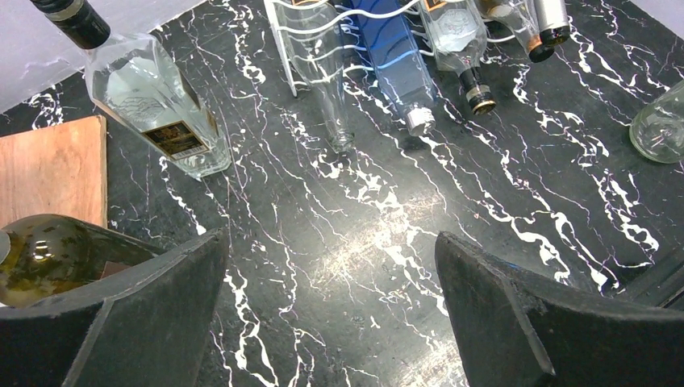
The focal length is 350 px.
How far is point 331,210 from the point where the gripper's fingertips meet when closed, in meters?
0.30

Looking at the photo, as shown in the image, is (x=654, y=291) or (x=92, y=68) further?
(x=654, y=291)

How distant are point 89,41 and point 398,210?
35.2 cm

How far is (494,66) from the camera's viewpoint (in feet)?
1.66

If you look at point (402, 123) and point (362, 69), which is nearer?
point (402, 123)

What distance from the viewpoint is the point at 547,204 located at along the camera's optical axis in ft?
1.43

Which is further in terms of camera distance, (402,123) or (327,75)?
(402,123)

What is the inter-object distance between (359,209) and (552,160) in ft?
0.86

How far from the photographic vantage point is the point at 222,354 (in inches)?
15.96

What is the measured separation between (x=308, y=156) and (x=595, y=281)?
38.3cm

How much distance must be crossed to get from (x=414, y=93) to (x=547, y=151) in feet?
0.66

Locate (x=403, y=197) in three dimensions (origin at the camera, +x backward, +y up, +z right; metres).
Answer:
(-0.451, 0.000, 0.088)

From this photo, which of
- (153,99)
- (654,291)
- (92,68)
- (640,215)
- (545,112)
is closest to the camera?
(92,68)

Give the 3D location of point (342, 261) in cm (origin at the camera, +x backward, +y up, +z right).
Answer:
(-43.0, -8.0, 0.8)

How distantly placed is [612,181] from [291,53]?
1.436 feet

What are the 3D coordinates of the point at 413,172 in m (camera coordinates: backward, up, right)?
(-0.461, 0.032, 0.103)

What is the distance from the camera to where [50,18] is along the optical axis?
243 mm

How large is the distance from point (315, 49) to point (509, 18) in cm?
27.1

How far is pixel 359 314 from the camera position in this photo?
0.41 m

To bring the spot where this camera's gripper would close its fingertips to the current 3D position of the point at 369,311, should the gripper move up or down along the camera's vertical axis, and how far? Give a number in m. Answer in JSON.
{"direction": "down", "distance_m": 0.117}

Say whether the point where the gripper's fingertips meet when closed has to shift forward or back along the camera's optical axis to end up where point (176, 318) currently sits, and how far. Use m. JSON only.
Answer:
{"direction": "back", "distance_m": 0.049}

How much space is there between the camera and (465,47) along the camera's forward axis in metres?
0.45

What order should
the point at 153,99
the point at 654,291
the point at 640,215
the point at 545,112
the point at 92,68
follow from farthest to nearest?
the point at 545,112 > the point at 640,215 > the point at 654,291 > the point at 153,99 > the point at 92,68

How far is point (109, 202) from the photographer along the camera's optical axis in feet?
1.56

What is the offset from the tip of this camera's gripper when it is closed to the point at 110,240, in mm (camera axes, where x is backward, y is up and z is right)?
(-150, -20, -193)

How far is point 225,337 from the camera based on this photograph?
41.1cm

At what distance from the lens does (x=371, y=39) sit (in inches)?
17.87
